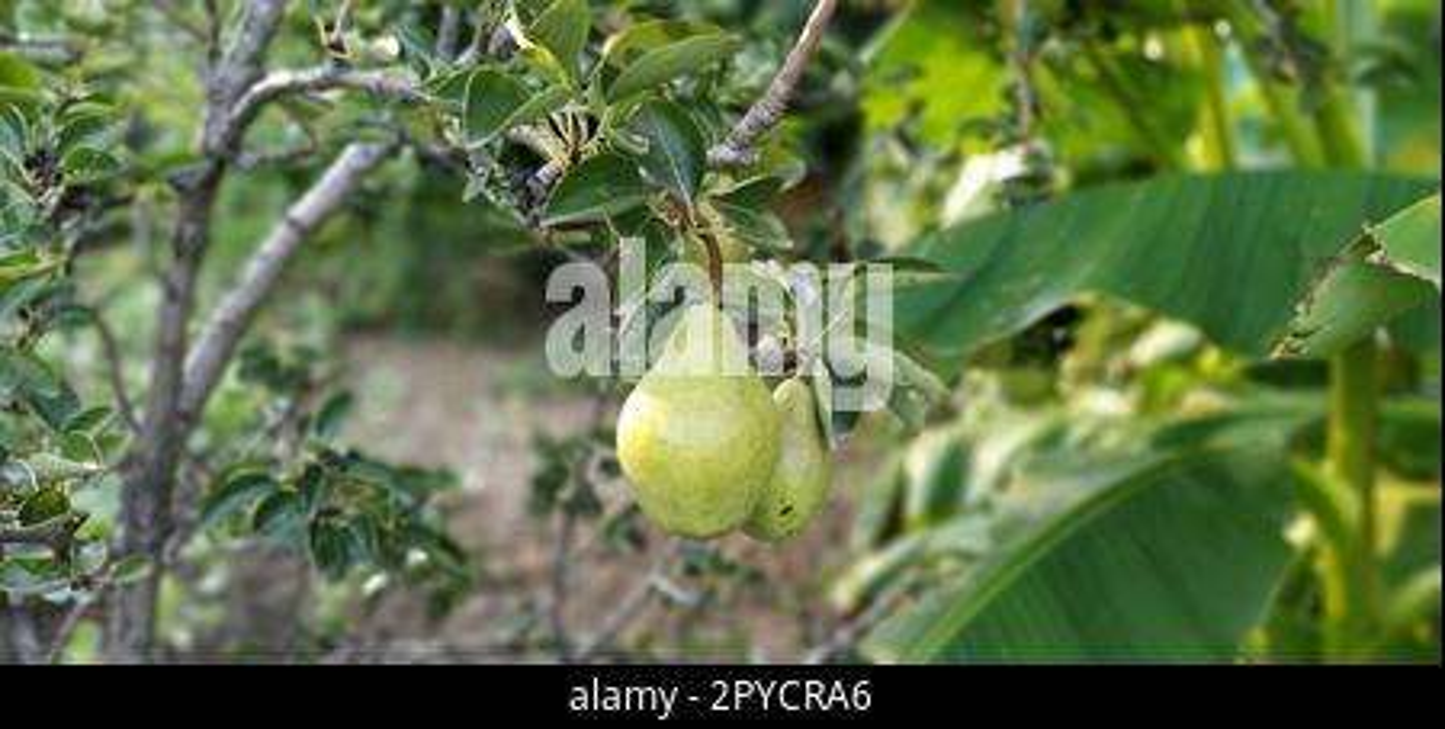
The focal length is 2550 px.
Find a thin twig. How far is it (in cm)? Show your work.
Location: (313, 85)
Edges: (232, 107), (409, 81)
Apparent size = √((409 - 232)² + (107 - 81)²) = 179 px
Real size ≈ 9.6 cm
Depth = focal length · real size / apparent size = 2550 · 9.6 / 179 = 136.8 cm
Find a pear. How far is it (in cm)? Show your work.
Location: (698, 431)
Edges: (695, 537), (708, 306)
Apparent size = √((708 - 695)² + (537 - 306)²) = 231 px
Real size ≈ 10.3 cm
Depth = focal length · real size / apparent size = 2550 · 10.3 / 231 = 113.7 cm
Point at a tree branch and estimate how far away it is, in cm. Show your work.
Location: (271, 271)
Edges: (181, 415), (361, 146)
Apparent size = √((361 - 181)² + (415 - 146)²) = 324 px
Real size ≈ 20.2 cm
Depth = focal length · real size / apparent size = 2550 · 20.2 / 324 = 159.0 cm
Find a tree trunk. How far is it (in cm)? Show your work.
Location: (158, 431)
Edges: (126, 663), (203, 168)
Apparent size = √((203 - 126)² + (663 - 168)²) = 501 px
Real size ≈ 30.6 cm
Depth = focal length · real size / apparent size = 2550 · 30.6 / 501 = 155.7 cm
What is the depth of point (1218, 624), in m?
1.68
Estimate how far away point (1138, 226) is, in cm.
165.3
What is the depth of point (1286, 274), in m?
1.60
